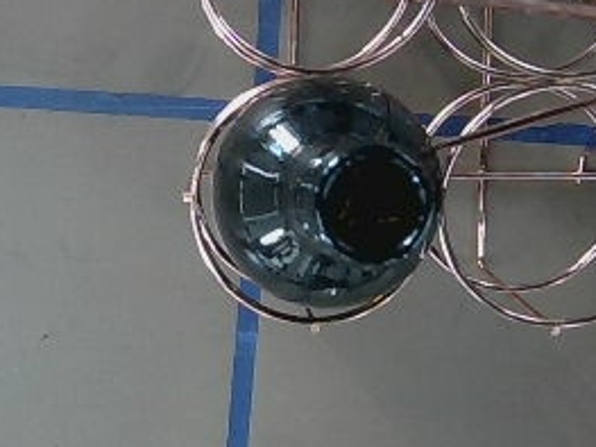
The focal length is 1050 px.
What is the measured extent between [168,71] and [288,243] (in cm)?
18.7

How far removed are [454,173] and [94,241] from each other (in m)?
0.167

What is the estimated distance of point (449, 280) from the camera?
489 mm

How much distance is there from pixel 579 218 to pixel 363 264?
0.285 m

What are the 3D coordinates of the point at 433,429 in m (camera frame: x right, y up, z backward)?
(0.063, -0.096, -0.498)

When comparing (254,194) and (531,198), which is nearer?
(254,194)

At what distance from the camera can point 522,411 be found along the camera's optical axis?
500 millimetres

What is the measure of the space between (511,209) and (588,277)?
4.8 cm

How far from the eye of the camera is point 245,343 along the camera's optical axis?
0.487m

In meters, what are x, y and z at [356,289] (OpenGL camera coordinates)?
(0.018, -0.020, -0.316)

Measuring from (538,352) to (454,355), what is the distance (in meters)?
0.039

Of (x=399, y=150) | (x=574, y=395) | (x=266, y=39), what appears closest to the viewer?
(x=399, y=150)

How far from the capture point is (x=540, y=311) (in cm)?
49.3

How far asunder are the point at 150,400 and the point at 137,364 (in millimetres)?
18

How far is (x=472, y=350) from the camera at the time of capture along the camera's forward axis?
49.4cm

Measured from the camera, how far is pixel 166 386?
0.488m

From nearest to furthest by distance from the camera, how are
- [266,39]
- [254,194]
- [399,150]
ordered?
[399,150] → [254,194] → [266,39]

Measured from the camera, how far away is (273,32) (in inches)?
18.38

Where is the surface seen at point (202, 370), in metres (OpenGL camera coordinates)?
(-0.044, -0.068, -0.488)

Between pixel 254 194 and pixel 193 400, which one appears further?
pixel 193 400

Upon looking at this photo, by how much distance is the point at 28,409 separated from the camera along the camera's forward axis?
1.592 ft

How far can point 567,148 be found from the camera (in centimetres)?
48.1
